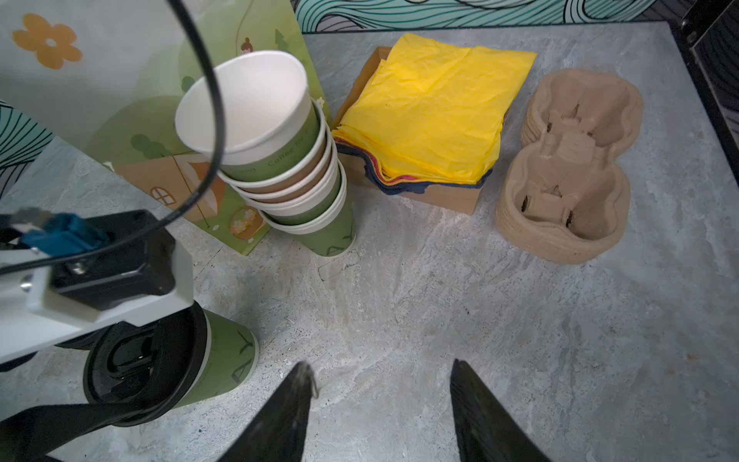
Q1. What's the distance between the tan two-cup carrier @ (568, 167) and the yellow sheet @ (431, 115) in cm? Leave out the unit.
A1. 17.3

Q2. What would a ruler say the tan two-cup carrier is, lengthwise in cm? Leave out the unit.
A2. 22.1

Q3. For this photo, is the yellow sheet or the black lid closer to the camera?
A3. black lid

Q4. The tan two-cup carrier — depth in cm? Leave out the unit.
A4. 27.4

